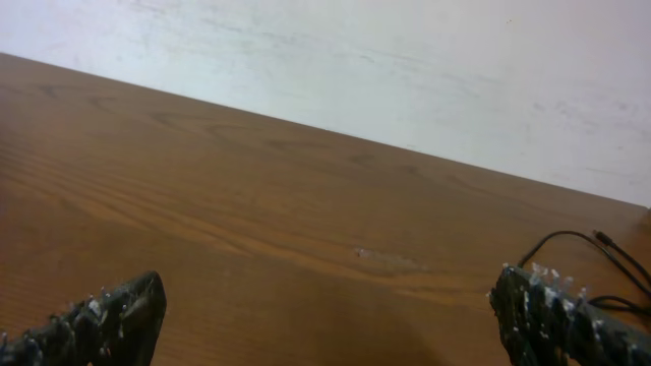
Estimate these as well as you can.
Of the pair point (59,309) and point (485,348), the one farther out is point (485,348).
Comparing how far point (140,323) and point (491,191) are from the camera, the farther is point (491,191).
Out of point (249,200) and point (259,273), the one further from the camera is point (249,200).
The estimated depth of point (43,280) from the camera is 25.8 cm.
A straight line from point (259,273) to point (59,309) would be 15.0 cm long.
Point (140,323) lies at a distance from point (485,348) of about 29.5 cm.
